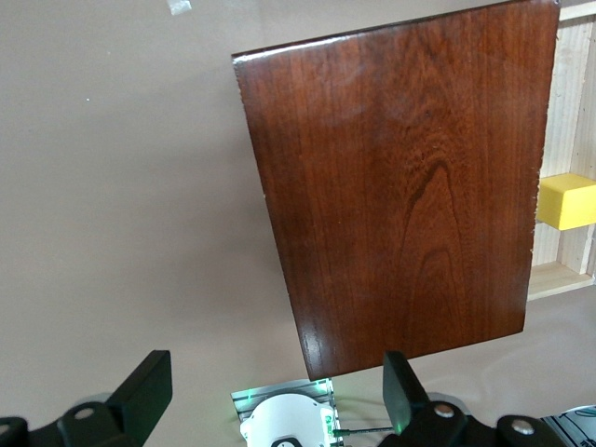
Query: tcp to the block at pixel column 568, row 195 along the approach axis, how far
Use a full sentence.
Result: The block at pixel column 568, row 195 lies ahead of the gripper tips, along the gripper axis, by 0.242 m.
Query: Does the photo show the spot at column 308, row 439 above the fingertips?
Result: No.
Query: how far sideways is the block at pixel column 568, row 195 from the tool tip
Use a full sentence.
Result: The lateral offset of the block at pixel column 568, row 195 from the gripper fingertips is 0.308 m to the right.
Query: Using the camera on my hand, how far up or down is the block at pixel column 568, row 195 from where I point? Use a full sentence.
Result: In the eye-in-hand camera, the up/down gap between the gripper's aim and the block at pixel column 568, row 195 is 0.078 m up.
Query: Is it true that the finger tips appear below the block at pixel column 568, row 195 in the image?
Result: Yes.
